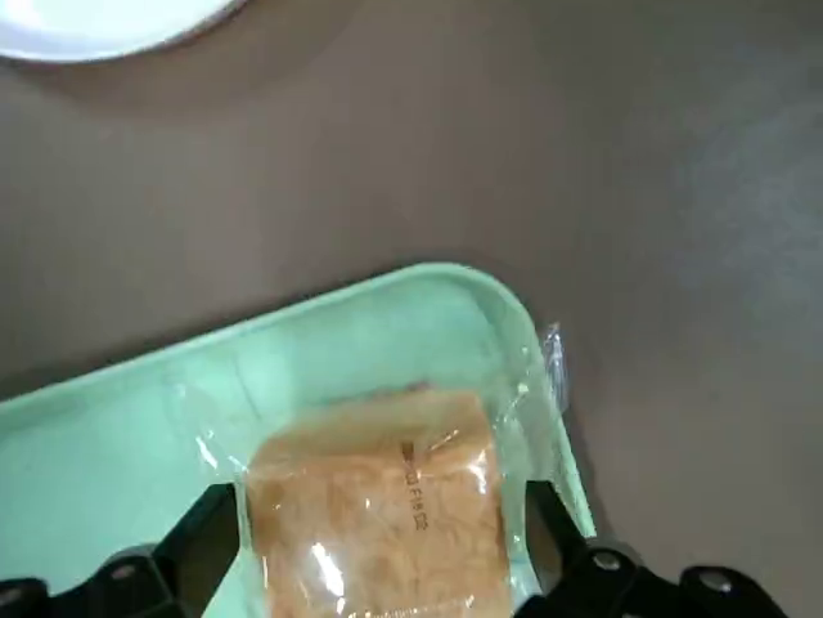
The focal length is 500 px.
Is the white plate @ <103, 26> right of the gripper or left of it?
Left
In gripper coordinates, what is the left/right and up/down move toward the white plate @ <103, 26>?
0.093 m left, then 0.146 m up
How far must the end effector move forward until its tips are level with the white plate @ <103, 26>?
0.022 m
